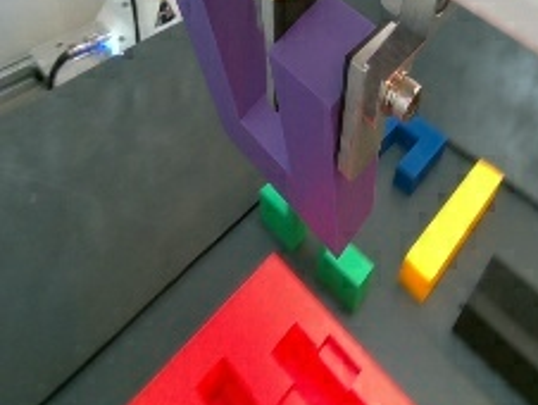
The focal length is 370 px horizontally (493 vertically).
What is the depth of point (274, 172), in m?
0.210
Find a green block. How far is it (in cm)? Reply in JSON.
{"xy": [277, 217], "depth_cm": 48.3}
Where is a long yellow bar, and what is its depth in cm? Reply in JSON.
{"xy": [422, 268], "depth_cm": 44.4}
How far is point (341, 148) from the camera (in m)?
0.137
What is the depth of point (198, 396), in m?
0.339
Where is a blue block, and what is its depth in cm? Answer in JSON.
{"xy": [424, 146], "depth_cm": 57.1}
